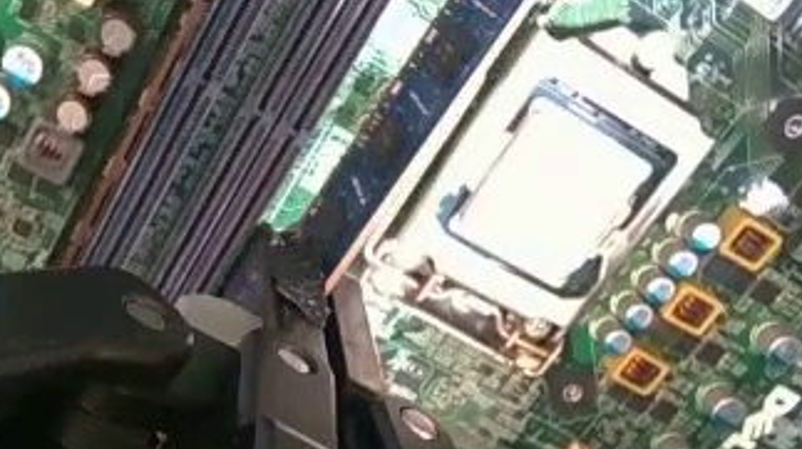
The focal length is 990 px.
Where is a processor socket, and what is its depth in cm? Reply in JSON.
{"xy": [559, 182], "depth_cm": 20.6}
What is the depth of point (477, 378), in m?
0.235
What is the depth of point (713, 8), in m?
0.194
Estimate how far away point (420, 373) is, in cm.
23.4
